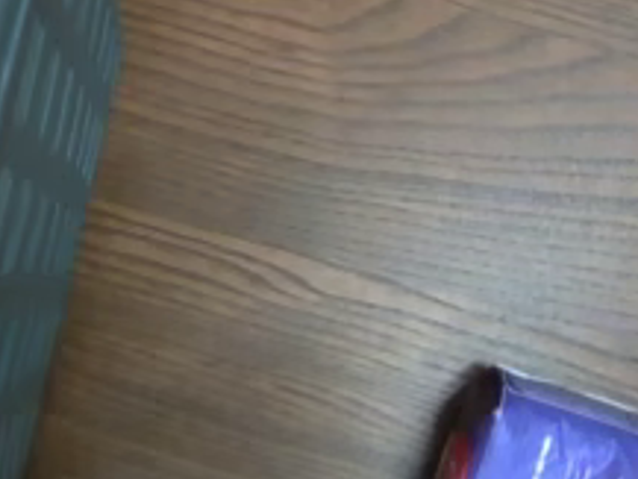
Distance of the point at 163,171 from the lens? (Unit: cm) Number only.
41.6
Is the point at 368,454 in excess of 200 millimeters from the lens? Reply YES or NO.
YES
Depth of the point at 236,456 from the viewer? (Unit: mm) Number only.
406
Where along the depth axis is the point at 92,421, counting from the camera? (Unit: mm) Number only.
406
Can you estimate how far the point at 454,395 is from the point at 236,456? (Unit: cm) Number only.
9.7
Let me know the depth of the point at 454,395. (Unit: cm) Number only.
41.1
